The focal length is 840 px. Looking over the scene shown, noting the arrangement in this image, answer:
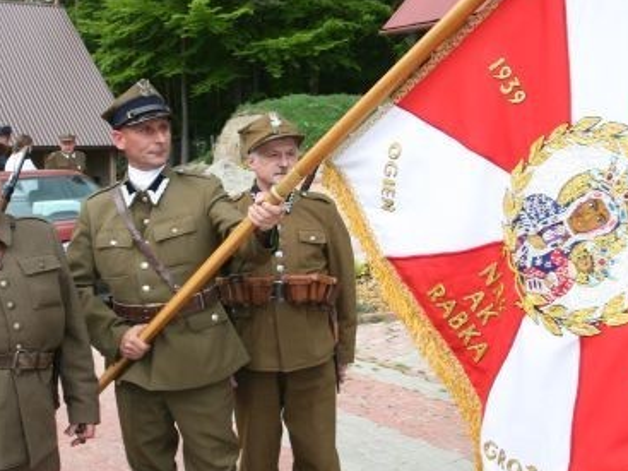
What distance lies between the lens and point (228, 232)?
3.06m

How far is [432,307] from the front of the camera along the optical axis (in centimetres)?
281

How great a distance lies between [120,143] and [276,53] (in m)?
24.2

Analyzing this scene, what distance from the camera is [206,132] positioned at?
34.3 m

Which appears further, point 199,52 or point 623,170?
point 199,52

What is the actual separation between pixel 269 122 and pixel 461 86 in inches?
35.4

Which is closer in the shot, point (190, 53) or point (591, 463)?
point (591, 463)

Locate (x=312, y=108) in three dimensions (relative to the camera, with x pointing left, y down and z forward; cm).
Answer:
(5, -318, 2102)

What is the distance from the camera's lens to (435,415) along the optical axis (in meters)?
5.50

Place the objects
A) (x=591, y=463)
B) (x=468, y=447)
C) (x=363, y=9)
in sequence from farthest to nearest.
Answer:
1. (x=363, y=9)
2. (x=468, y=447)
3. (x=591, y=463)

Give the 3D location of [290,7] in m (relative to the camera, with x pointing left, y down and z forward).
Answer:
(0.81, -7.64, 28.00)

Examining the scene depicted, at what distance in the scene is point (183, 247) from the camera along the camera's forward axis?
3.08 metres

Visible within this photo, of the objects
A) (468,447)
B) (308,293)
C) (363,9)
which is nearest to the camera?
(308,293)

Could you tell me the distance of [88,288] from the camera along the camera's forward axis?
3172mm

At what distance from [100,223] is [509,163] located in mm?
1519

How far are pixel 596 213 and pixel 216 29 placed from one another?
24476 millimetres

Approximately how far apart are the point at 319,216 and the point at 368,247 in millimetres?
667

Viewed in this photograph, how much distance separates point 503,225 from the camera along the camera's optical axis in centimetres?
276

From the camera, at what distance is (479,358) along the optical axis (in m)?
2.76

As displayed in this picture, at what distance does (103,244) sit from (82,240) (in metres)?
0.11

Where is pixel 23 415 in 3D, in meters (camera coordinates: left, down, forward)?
(0.93, 0.58, 2.68)

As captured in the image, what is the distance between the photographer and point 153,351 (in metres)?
3.04

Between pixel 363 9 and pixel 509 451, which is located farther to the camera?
pixel 363 9
